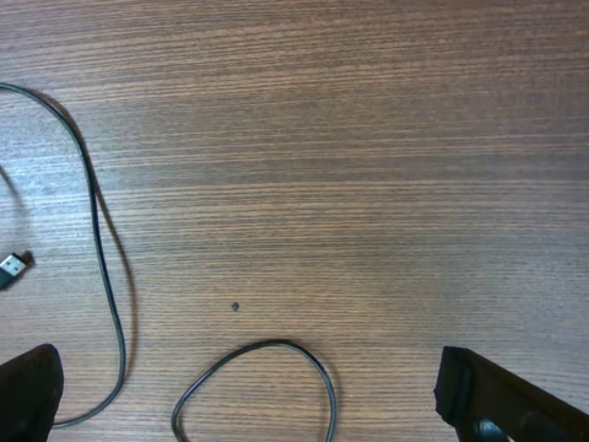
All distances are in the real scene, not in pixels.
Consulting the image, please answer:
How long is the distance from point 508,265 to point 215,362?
0.185 m

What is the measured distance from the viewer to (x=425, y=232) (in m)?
0.241

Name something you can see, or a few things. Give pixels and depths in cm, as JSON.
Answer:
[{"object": "USB plug", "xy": [7, 267], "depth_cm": 24.0}]

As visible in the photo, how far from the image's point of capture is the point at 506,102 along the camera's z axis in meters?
0.237

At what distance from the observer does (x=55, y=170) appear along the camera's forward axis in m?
0.238

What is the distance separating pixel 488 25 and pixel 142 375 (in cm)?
29.4

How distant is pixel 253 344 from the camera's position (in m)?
0.245

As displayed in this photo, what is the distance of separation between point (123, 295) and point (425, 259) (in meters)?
0.187

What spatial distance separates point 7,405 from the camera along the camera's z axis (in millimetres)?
69

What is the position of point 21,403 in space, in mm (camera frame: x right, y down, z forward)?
(-54, 36, 73)

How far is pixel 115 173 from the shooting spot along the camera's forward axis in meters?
0.238

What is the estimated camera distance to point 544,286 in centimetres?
24.4

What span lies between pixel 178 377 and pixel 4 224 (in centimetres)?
15.0

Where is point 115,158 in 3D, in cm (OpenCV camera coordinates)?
(-11.1, -3.9, 23.7)

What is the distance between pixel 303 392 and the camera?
0.812 ft
